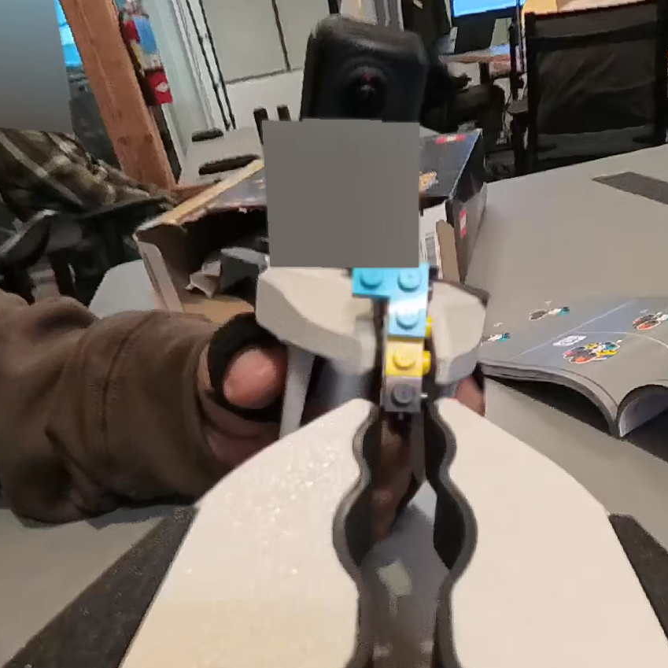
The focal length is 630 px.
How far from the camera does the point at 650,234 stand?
544mm

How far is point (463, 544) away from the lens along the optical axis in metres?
0.088

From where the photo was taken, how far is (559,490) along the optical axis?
0.094m

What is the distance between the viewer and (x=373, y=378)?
20.7cm

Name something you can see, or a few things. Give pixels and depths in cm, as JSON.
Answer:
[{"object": "small lego assembly", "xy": [402, 338], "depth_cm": 13.8}]

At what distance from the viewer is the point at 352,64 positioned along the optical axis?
0.834 ft

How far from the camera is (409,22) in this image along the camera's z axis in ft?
12.803
